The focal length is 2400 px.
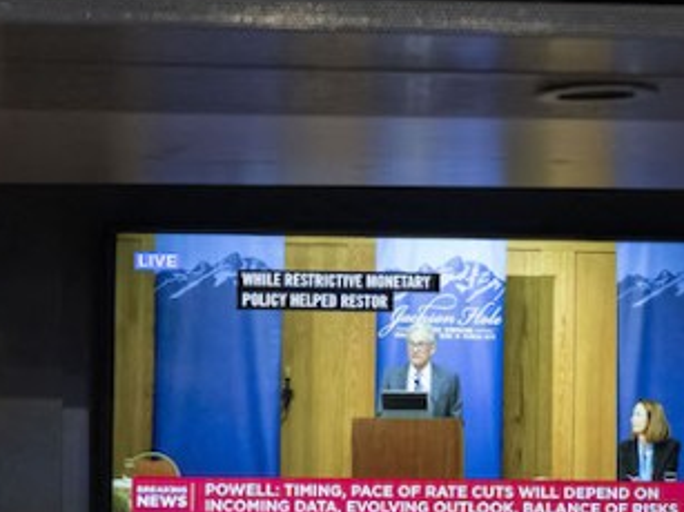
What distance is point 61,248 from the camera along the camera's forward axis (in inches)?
200

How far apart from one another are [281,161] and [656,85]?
109 cm

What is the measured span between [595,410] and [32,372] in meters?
1.18

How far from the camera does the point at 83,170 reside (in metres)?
4.58

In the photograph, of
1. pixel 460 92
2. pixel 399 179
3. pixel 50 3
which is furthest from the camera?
pixel 399 179

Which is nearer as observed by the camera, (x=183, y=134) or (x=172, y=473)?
(x=183, y=134)

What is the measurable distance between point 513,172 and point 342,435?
709mm

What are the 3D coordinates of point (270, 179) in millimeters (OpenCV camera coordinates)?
(-141, -152, 4737)

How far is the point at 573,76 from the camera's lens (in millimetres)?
3477

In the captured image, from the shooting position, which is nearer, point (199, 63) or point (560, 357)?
point (199, 63)

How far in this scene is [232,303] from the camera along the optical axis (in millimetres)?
4981

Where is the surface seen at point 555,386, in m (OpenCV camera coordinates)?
(0.45, 0.27, 5.05)

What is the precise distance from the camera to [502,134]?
13.5 ft

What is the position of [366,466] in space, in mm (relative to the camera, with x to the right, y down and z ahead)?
(51, 435, 4991)

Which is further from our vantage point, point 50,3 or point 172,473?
point 172,473

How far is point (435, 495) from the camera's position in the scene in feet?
16.4

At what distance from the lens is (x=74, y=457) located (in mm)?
5034

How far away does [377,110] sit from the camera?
3.80 m

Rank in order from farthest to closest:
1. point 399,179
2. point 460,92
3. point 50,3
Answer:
point 399,179, point 460,92, point 50,3

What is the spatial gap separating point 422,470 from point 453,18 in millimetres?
2094

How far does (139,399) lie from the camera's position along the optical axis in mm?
4976

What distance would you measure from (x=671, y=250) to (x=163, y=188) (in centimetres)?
109

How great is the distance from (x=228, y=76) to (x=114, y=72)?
0.17 m
